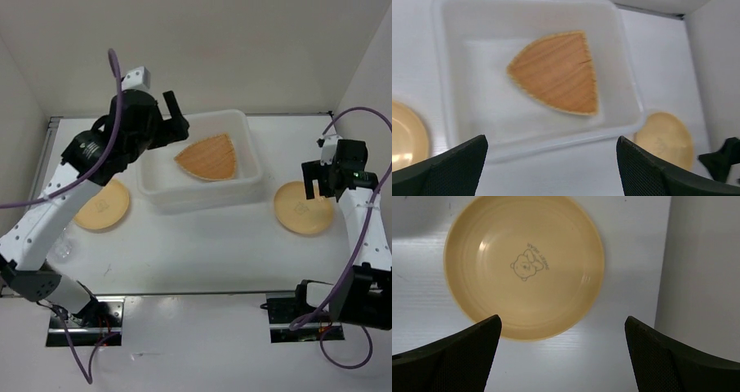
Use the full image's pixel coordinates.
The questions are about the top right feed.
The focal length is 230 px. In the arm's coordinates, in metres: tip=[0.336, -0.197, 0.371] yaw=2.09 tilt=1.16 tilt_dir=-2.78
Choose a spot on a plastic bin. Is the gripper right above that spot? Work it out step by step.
Plastic bin: at (531, 0)
Where the gripper would land: (506, 157)
Offset right in the image ≈ 0.029 m
Offset up in the image ≈ 0.311 m
Image right, in the arm's axes = (cos(yaw), sin(yaw)) = (cos(2.09), sin(2.09)) = (-0.496, 0.868)
Image up, in the arm's axes = (-sin(yaw), cos(yaw)) = (-0.868, -0.496)
Move = offset right · image right + offset up · image up = 0.029 · (-0.496, 0.868) + 0.311 · (-0.868, -0.496) = (-0.284, -0.129) m
Target = tip + move = (0.336, -0.197) + (-0.284, -0.129) = (0.052, -0.326) m
Length of the move = √((-0.284)² + (-0.129)²) = 0.312 m
Lined up (within 0.02 m)? 0.312 ≥ 0.02, so no
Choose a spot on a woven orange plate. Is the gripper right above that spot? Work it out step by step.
Woven orange plate: at (556, 72)
Where the gripper would land: (506, 157)
Offset right in the image ≈ 0.115 m
Offset up in the image ≈ 0.207 m
Image right, in the arm's axes = (cos(yaw), sin(yaw)) = (cos(2.09), sin(2.09)) = (-0.496, 0.868)
Image up, in the arm's axes = (-sin(yaw), cos(yaw)) = (-0.868, -0.496)
Move = offset right · image right + offset up · image up = 0.115 · (-0.496, 0.868) + 0.207 · (-0.868, -0.496) = (-0.237, -0.003) m
Target = tip + move = (0.336, -0.197) + (-0.237, -0.003) = (0.099, -0.200) m
Length of the move = √((-0.237)² + (-0.003)²) = 0.237 m
Lined up (within 0.02 m)? 0.237 ≥ 0.02, so no
